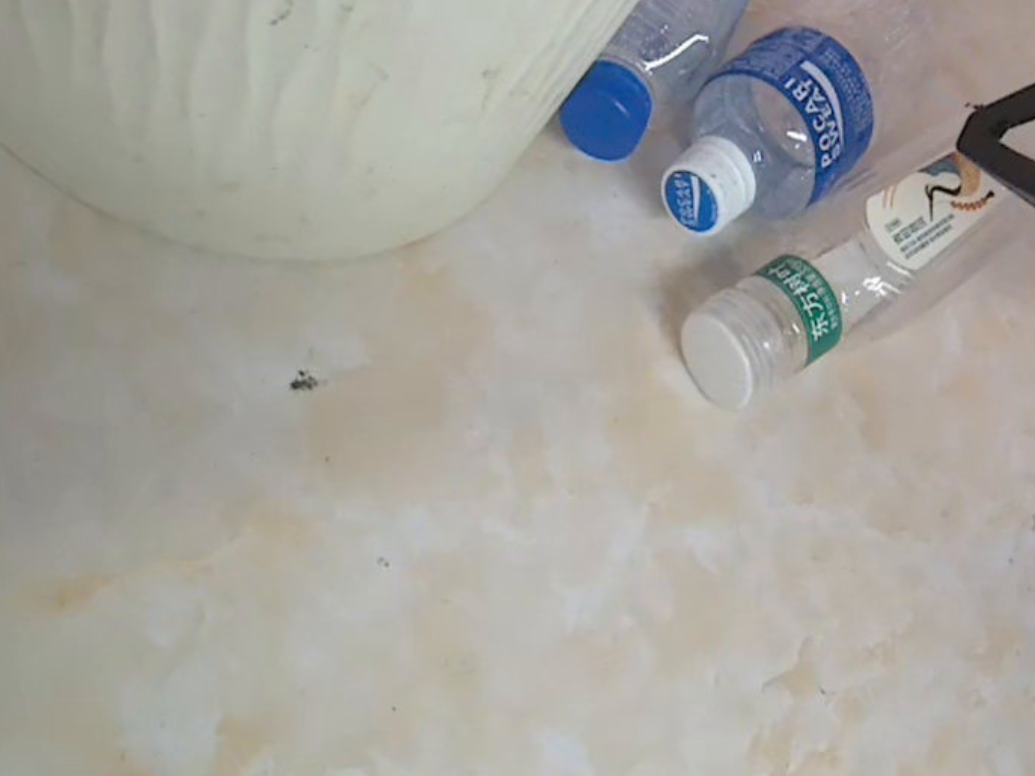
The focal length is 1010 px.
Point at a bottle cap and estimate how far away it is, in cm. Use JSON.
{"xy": [607, 109], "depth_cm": 37.5}
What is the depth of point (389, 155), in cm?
28.5
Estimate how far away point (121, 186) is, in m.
0.292
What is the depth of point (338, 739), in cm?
28.8
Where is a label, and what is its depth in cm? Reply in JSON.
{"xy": [928, 210], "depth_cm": 39.7}
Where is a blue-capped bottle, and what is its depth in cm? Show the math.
Pixel: (788, 103)
Opposite edges: (746, 48), (844, 178)
Size in pixels = √((844 - 746)² + (178 - 48)²) = 163 px
Actual size ≈ 6.1 cm
Distance from the camera = focal length · actual size / size in pixels = 1010 · 6.1 / 163 = 37.8 cm
